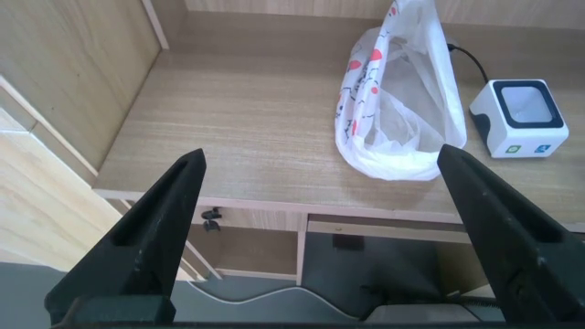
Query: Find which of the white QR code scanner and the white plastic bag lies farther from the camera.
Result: white plastic bag
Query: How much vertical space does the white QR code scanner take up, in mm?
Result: 68
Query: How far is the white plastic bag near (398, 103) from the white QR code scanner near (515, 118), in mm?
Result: 169
